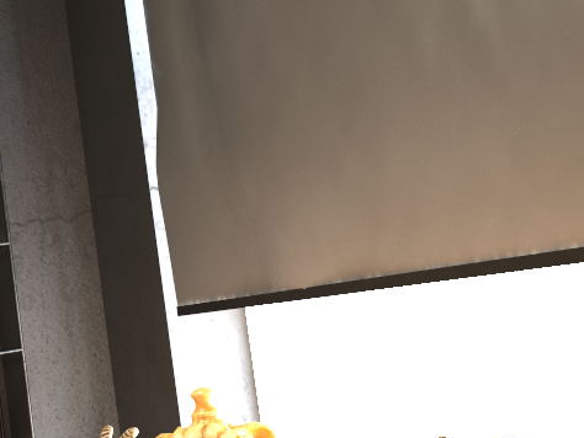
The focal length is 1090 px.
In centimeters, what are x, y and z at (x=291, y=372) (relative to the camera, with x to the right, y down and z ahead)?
(0, 58, 417)

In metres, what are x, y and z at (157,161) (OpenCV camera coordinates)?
(-0.41, -0.18, 3.38)

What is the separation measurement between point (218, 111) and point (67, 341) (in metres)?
1.10

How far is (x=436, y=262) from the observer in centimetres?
238

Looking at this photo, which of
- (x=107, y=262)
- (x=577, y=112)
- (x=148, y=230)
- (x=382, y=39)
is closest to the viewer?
(x=577, y=112)

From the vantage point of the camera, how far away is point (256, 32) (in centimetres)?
285

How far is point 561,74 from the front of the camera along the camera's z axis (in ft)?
6.66

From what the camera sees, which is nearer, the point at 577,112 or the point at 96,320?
the point at 577,112

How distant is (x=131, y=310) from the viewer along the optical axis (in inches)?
142

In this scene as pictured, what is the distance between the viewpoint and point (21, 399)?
3.64 metres

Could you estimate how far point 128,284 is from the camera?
11.9ft

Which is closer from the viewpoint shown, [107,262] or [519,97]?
[519,97]

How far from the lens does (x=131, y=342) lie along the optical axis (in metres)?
3.63

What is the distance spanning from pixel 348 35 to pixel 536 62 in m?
0.61

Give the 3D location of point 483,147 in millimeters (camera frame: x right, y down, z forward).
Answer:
(395, -149, 2224)

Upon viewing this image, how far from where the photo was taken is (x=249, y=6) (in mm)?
2870

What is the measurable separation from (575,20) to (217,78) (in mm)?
1279

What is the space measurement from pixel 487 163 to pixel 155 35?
1.46 metres

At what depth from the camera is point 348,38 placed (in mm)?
2565

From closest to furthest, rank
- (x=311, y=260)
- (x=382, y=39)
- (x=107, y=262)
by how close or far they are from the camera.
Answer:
(x=382, y=39)
(x=311, y=260)
(x=107, y=262)

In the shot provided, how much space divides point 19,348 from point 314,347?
1187 mm

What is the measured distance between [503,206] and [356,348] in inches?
87.7

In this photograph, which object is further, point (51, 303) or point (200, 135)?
point (51, 303)
